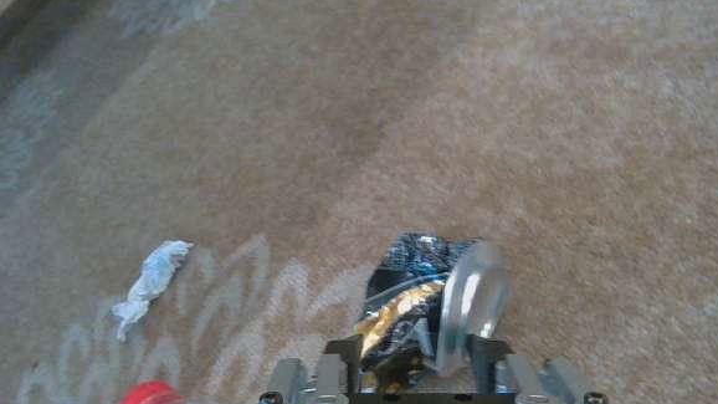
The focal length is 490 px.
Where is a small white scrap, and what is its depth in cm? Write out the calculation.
Position in the image: (153, 285)
Edge pixels: (119, 328), (178, 240)
Apparent span = √((178 − 119)² + (328 − 240)²) = 106 px
Actual span ≈ 7.5 cm
Depth = focal length × actual span / apparent span = 490 × 7.5 / 106 = 34.7 cm
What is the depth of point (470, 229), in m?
0.29
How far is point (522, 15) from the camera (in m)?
0.35
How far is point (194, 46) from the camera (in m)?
0.55
